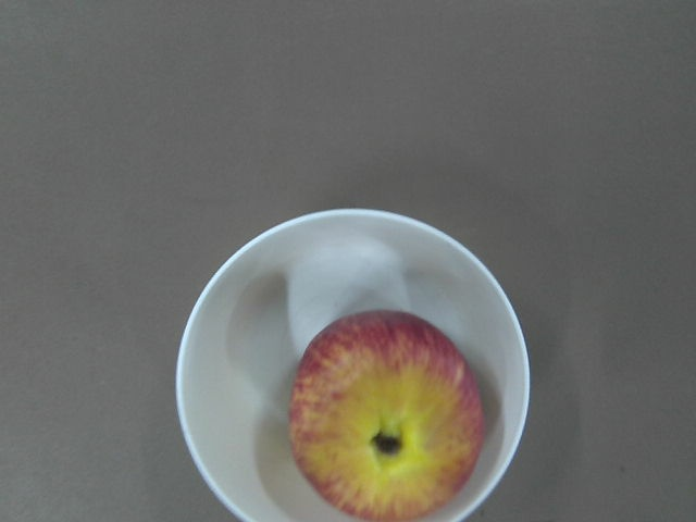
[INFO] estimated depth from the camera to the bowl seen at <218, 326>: 0.187 m
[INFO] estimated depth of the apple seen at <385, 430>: 0.159 m
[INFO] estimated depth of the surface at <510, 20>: 0.219 m
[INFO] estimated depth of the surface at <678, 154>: 0.224 m
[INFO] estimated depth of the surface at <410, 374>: 0.159 m
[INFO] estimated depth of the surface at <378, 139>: 0.220 m
